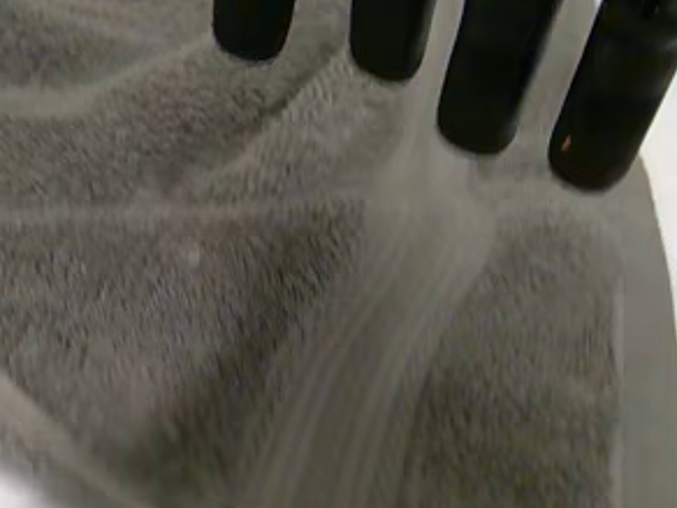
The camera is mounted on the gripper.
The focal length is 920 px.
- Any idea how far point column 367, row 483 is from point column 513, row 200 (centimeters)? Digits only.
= 13.8
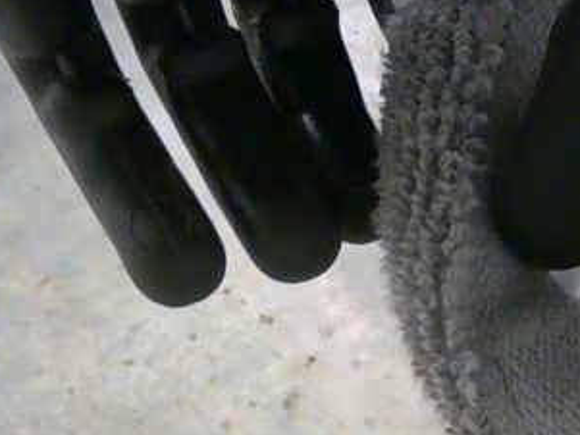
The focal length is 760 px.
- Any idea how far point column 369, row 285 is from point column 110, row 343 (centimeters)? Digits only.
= 25.2
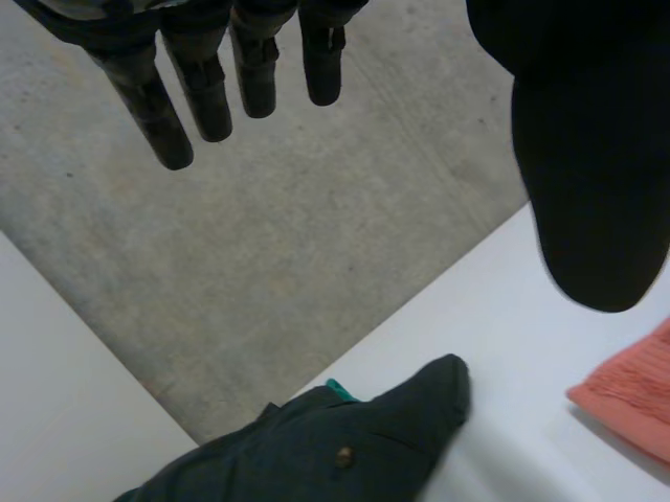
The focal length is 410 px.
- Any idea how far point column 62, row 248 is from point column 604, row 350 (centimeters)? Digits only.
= 67.2
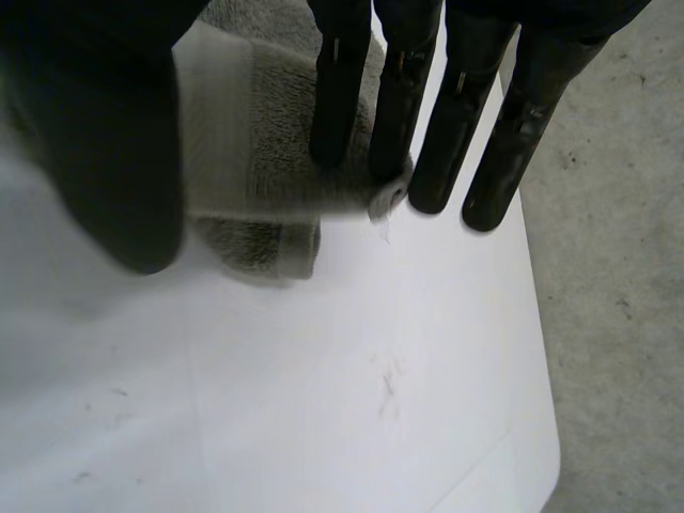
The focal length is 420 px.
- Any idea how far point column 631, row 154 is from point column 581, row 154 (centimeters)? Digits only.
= 5.6
